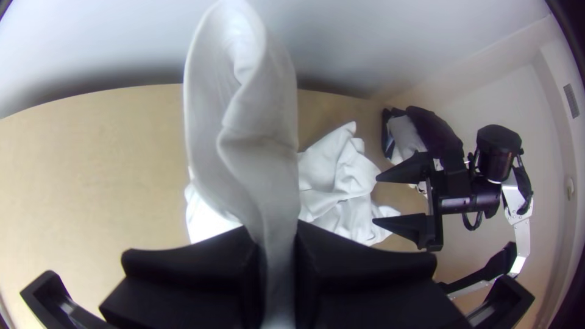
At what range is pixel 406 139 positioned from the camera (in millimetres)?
474

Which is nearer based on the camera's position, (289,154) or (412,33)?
(289,154)

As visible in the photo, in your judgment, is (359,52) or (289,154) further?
(359,52)

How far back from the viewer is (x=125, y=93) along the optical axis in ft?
0.786

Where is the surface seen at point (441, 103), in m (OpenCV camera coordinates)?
(1.200, -0.478, 1.138)

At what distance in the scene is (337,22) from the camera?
375 mm

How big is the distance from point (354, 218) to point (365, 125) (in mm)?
307

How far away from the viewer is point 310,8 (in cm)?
32.5

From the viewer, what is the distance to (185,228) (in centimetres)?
24.5

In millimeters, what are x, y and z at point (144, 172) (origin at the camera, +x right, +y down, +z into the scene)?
(-173, 5, 234)

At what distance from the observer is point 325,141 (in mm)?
370

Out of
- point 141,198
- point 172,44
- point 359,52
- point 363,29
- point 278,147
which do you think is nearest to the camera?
point 278,147

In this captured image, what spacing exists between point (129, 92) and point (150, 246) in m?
0.222

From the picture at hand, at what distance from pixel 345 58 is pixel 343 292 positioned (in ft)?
2.080

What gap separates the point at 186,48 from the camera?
33.6 cm

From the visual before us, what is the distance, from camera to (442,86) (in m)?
0.879

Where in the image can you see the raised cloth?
[256, 140]

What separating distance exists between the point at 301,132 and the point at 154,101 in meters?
0.269
